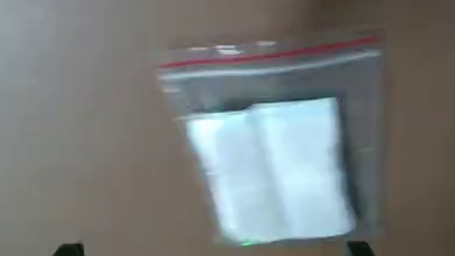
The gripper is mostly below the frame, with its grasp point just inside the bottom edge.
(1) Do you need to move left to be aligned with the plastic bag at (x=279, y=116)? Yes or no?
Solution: no
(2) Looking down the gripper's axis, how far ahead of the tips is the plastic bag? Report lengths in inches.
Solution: about 2.1 inches
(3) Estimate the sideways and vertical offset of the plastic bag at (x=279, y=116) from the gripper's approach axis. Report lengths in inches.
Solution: 1.0 inches to the right, 1.4 inches up
